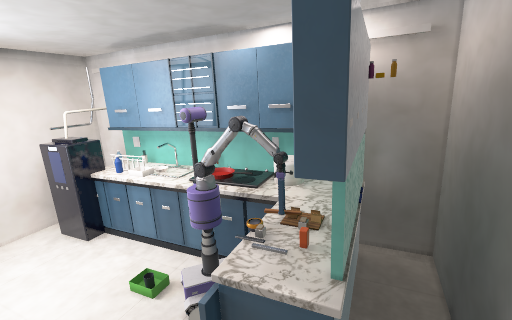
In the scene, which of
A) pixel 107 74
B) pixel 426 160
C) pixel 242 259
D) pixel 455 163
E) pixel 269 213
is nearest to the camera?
pixel 242 259

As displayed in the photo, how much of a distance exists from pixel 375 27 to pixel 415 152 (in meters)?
1.37

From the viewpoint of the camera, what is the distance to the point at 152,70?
3.38 meters

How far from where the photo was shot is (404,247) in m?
3.11

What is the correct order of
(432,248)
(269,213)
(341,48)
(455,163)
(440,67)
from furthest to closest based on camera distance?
(432,248) → (440,67) → (455,163) → (269,213) → (341,48)

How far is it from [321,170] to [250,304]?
82.3cm

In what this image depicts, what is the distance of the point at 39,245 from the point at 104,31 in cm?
303.2

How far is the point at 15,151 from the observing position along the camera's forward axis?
3.79 metres

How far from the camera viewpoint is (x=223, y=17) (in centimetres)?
273.4

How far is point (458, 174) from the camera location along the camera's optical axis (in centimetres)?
224.1

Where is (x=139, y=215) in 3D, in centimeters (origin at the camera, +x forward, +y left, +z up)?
(350.6, 154.7, -73.7)

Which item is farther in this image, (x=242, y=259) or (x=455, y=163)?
(x=455, y=163)

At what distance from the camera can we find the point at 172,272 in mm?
2964

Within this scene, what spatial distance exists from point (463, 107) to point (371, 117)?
848 mm

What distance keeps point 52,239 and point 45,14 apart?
120.22 inches

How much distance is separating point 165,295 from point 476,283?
256.2 cm

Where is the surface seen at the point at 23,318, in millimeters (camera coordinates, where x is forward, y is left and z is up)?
(2429, 2139, -1458)

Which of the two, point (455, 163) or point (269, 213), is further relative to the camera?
point (455, 163)

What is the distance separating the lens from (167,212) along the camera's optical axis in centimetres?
326.7

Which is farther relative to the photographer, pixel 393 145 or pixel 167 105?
pixel 167 105

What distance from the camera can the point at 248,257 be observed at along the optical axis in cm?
160.6

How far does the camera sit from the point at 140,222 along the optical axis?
139.06 inches

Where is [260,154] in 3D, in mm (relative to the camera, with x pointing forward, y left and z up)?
(3336, -57, 69)
